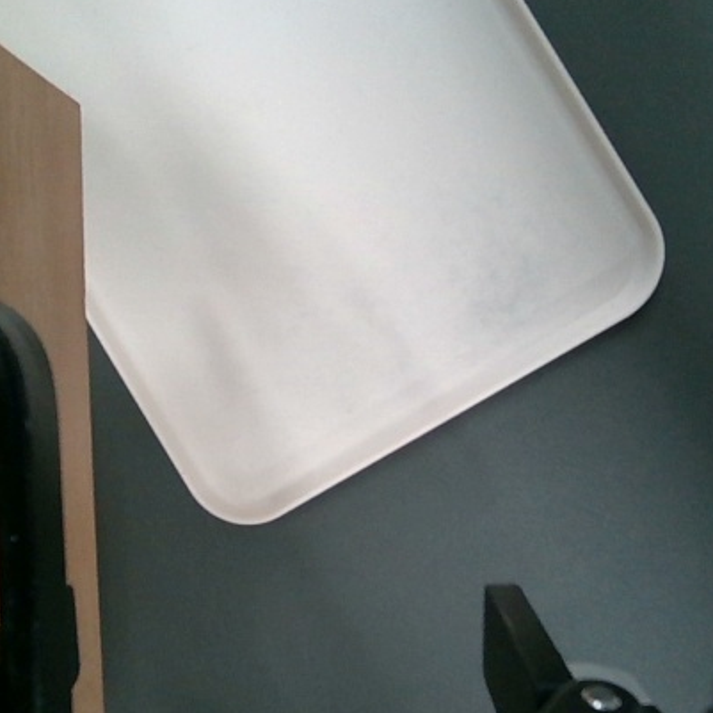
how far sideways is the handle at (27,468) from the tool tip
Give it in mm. left by 36
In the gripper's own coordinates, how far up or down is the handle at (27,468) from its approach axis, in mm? up by 42
